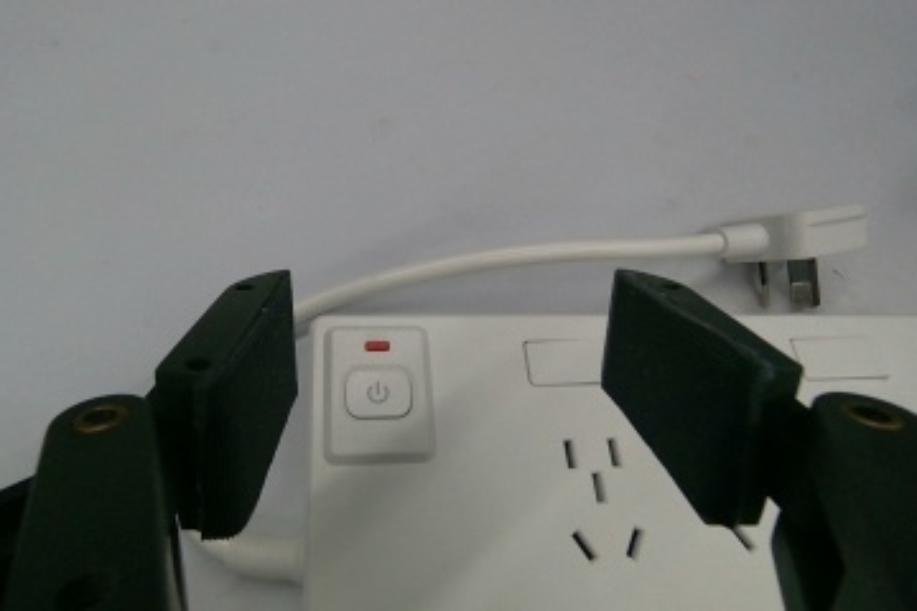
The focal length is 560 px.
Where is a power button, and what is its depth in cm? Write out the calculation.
Pixel: (378, 393)
Edges: (345, 393), (411, 393)
Apparent size = 411 − 345 = 66 px
Actual size ≈ 1.8 cm
Distance = focal length × actual size ÷ apparent size = 560 × 1.8 ÷ 66 = 15.3 cm
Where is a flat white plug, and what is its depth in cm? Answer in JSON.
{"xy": [796, 243], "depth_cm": 18.4}
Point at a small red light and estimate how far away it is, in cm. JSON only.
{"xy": [378, 344], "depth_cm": 15.3}
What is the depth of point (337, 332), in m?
0.155
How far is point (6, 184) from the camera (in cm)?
19.1
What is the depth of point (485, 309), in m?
0.194
